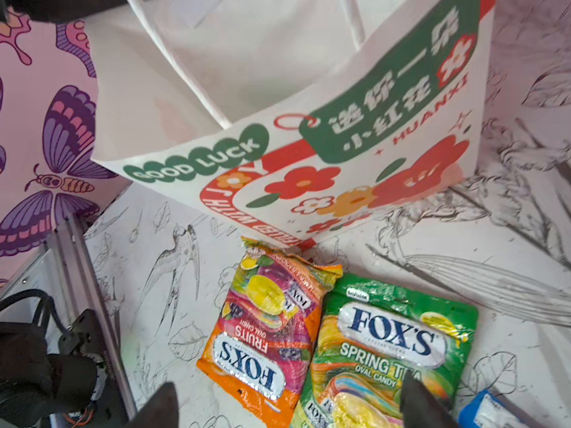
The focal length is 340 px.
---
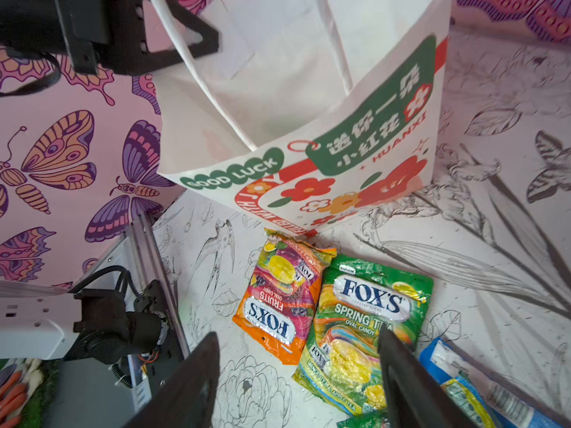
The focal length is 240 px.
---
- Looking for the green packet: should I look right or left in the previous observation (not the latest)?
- Right
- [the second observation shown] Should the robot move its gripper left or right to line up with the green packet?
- Right
